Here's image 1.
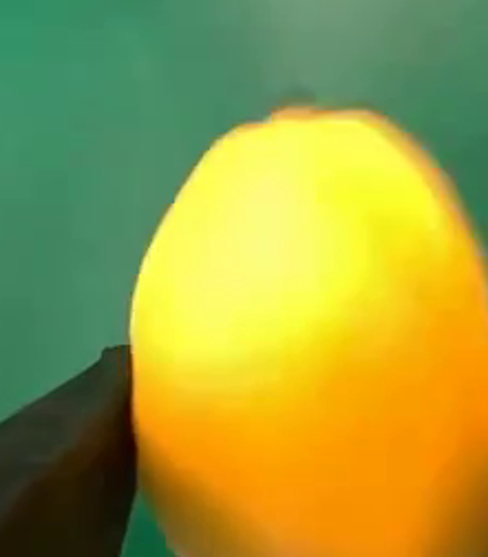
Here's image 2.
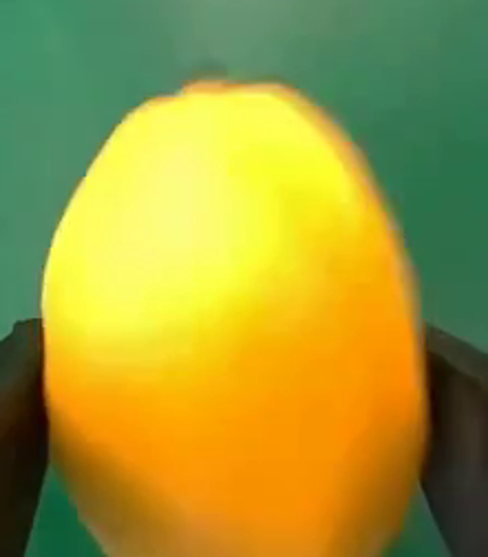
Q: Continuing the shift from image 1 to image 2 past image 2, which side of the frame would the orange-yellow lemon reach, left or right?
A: Left.
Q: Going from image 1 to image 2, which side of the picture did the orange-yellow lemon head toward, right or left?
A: Left.
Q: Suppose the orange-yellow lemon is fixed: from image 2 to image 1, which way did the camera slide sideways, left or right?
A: Left.
